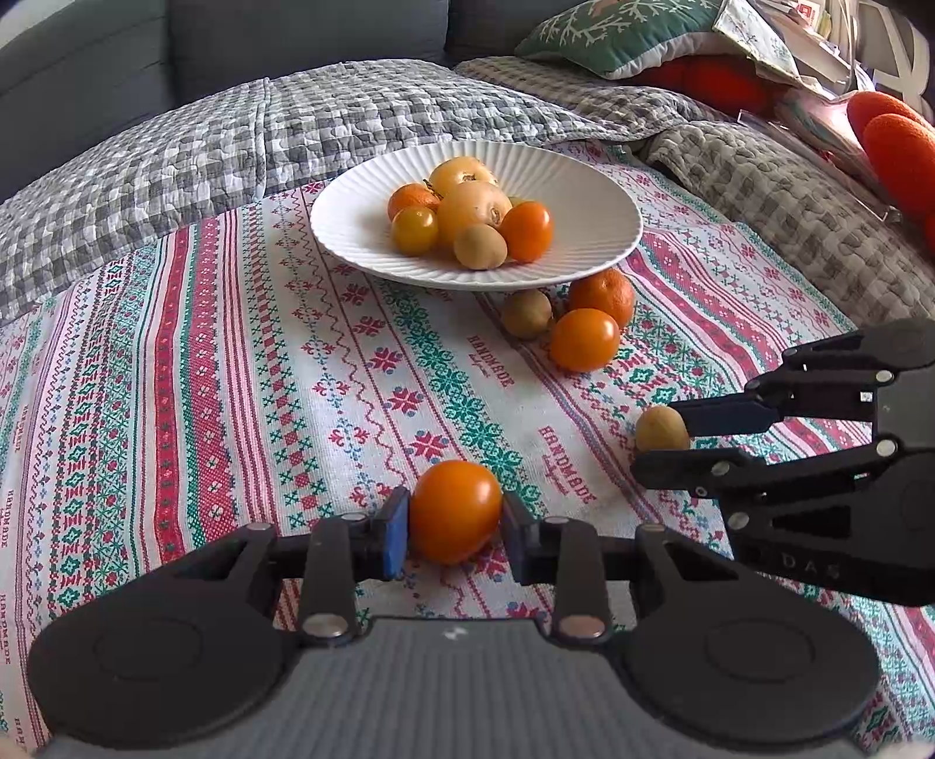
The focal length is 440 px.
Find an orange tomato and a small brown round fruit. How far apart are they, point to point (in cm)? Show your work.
Orange tomato: at (456, 501), depth ≈ 13.9 cm
Small brown round fruit: at (478, 243), depth ≈ 22.5 cm
Difference across the image ≈ 11.8 cm
Depth difference = 22.5 - 13.9 = 8.6 cm
Distance = sqrt(difference across the image^2 + depth difference^2) = sqrt(11.8^2 + 8.6^2) = 14.6 cm
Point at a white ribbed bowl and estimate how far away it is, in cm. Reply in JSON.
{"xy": [599, 222], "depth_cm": 25.9}
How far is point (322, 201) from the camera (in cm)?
26.3
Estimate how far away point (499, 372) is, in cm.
21.7
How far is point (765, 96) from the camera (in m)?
0.412
